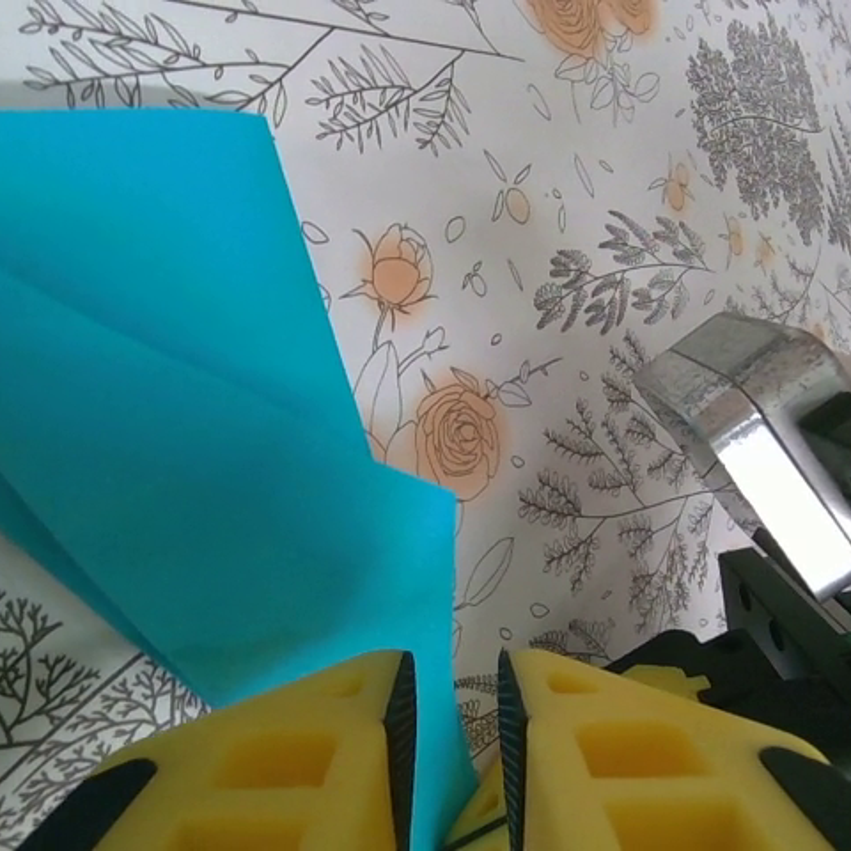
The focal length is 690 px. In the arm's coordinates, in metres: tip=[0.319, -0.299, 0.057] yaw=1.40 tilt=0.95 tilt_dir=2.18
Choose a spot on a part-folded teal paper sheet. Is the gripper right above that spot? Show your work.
Part-folded teal paper sheet: at (70, 332)
Spot straight below the gripper: (310, 651)
Error right in the picture: about -0.043 m
Error up in the picture: about 0.047 m
Picture right, in the arm's axes = (cos(yaw), sin(yaw)) = (cos(1.40), sin(1.40)) = (0.170, 0.985)
Picture up, in the arm's axes = (-sin(yaw), cos(yaw)) = (-0.985, 0.170)
Move = error right * picture right + error up * picture up = -0.043 * (0.170, 0.985) + 0.047 * (-0.985, 0.170) = (-0.054, -0.034) m
New position = tip + move = (0.319, -0.299) + (-0.054, -0.034) = (0.265, -0.333) m
Distance to move = sqrt((-0.054)^2 + (-0.034)^2) = 0.064 m
Lined up (within 0.02 m)? 0.064 >= 0.02, so no
